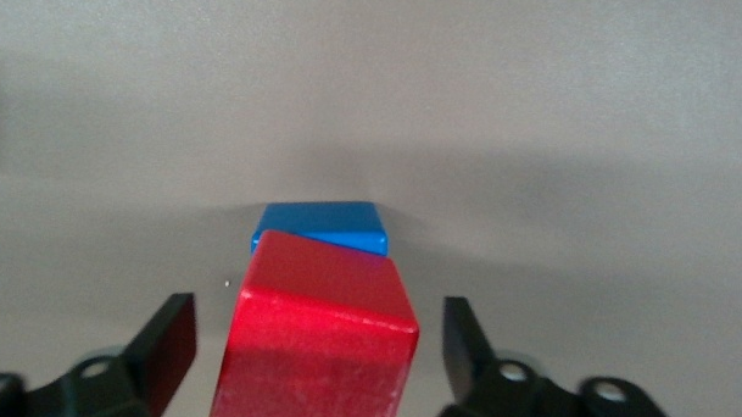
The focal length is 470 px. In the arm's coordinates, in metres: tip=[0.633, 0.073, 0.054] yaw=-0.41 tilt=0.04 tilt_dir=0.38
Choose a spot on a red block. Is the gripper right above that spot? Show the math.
Red block: at (325, 331)
Where the gripper would land: (324, 312)
Offset right in the image ≈ 0.002 m
Offset up in the image ≈ 0.013 m, ignoring height (the point only appears below the landing spot because of the viewpoint)
Image right, in the arm's axes = (cos(yaw), sin(yaw)) = (cos(-0.41), sin(-0.41)) = (0.917, -0.399)
Image up, in the arm's axes = (-sin(yaw), cos(yaw)) = (0.399, 0.917)
Move = offset right × image right + offset up × image up = 0.002 × (0.917, -0.399) + 0.013 × (0.399, 0.917) = (0.007, 0.011) m
New position = tip + move = (0.633, 0.073) + (0.007, 0.011) = (0.640, 0.084) m
Distance to move = √(0.007² + 0.011²) = 0.013 m
Lined up (within 0.02 m)? 0.013 < 0.02, so yes
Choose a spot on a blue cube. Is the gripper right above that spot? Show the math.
Blue cube: at (350, 224)
Where the gripper would land: (324, 312)
Offset right in the image ≈ 0.010 m
Offset up in the image ≈ 0.025 m
Image right, in the arm's axes = (cos(yaw), sin(yaw)) = (cos(-0.41), sin(-0.41)) = (0.917, -0.399)
Image up, in the arm's axes = (-sin(yaw), cos(yaw)) = (0.399, 0.917)
Move = offset right × image right + offset up × image up = 0.010 × (0.917, -0.399) + 0.025 × (0.399, 0.917) = (0.019, 0.019) m
New position = tip + move = (0.633, 0.073) + (0.019, 0.019) = (0.652, 0.092) m
Distance to move = √(0.019² + 0.019²) = 0.027 m
Lined up (within 0.02 m)? 0.027 ≥ 0.02, so no
